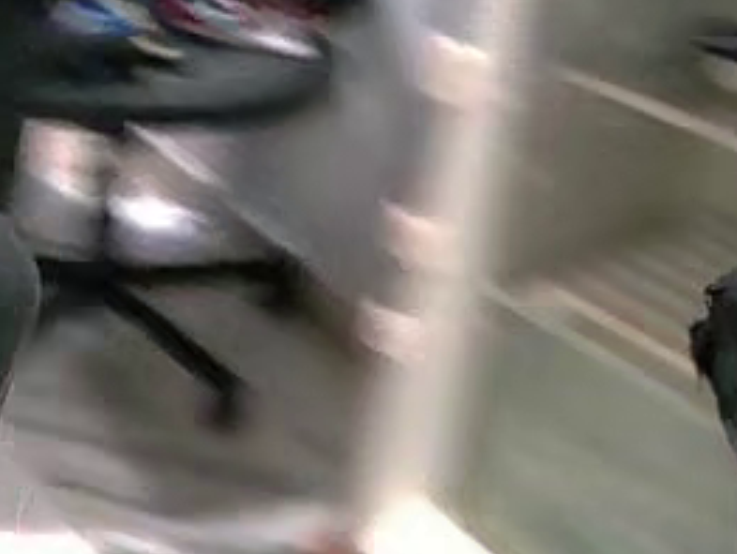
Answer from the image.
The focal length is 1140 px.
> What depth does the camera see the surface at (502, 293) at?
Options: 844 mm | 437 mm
844 mm
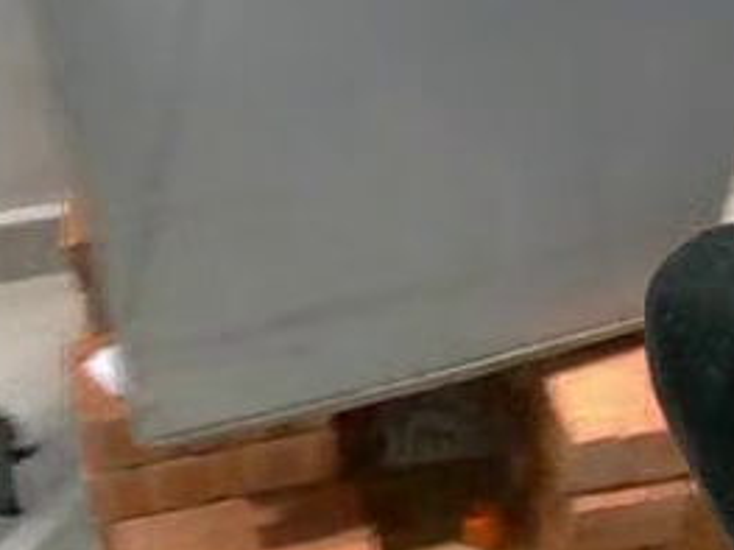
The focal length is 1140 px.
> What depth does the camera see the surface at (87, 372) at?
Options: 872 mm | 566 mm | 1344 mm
872 mm
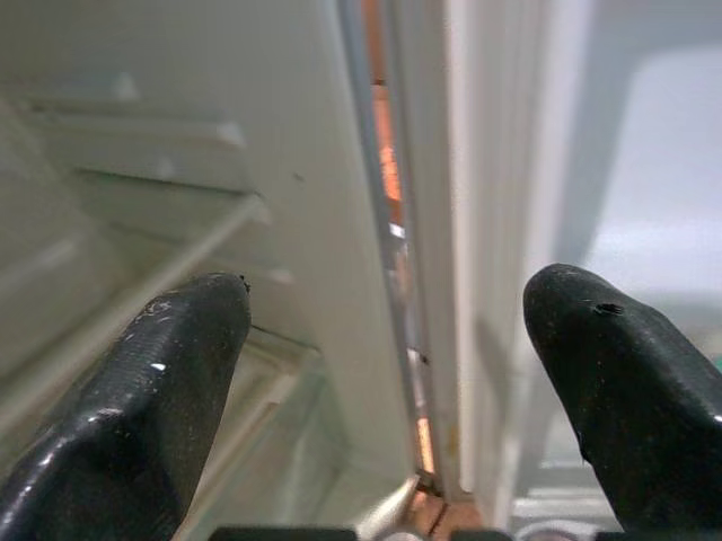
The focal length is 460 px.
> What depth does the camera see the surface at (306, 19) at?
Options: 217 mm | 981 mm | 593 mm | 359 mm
217 mm
